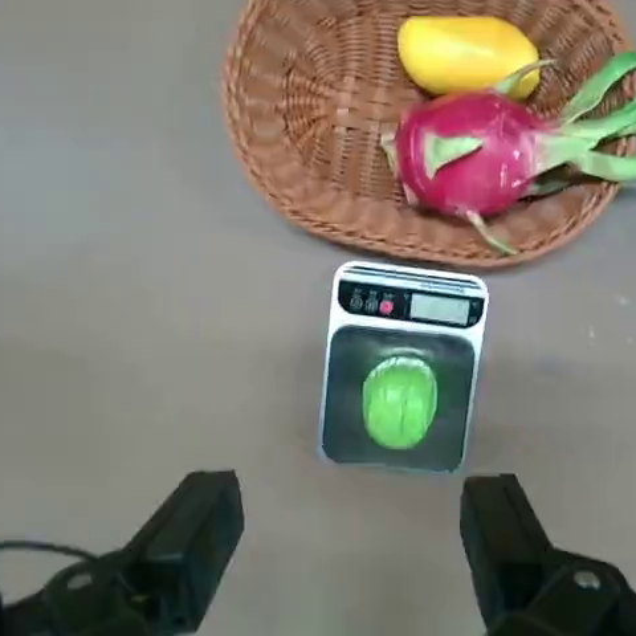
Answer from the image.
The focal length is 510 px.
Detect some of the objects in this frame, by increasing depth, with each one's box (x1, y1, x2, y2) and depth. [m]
1. yellow mango: [398, 16, 539, 98], 0.412 m
2. green vegetable: [362, 356, 437, 450], 0.420 m
3. brown wicker basket: [224, 0, 631, 268], 0.475 m
4. digital scale: [319, 261, 489, 472], 0.490 m

